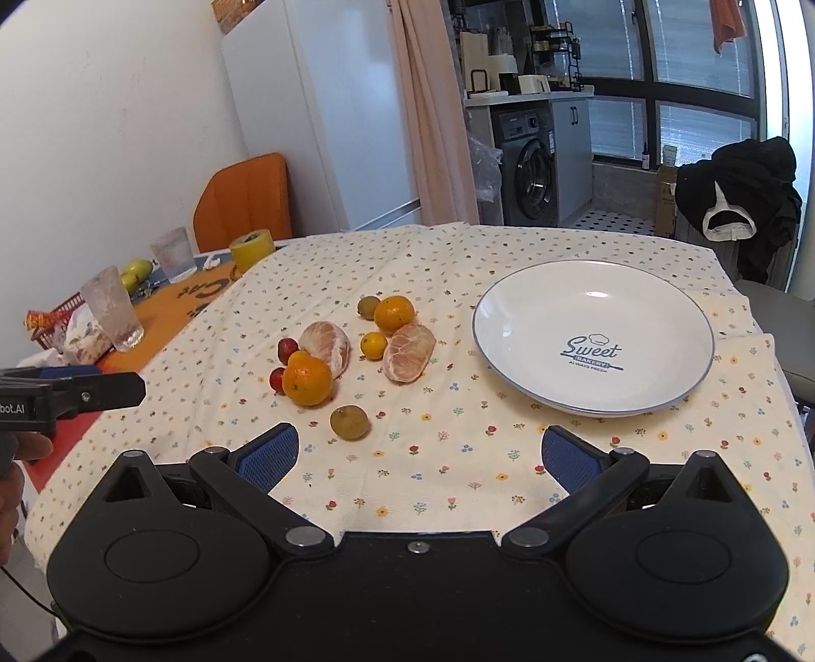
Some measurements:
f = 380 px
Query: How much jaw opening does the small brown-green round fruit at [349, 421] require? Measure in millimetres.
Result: 29 mm
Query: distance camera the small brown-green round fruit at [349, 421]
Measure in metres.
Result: 0.27 m
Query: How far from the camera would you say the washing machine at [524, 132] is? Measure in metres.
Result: 1.63 m
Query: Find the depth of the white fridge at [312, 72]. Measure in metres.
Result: 0.86 m
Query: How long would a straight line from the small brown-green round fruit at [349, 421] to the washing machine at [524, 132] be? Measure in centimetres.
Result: 183 cm
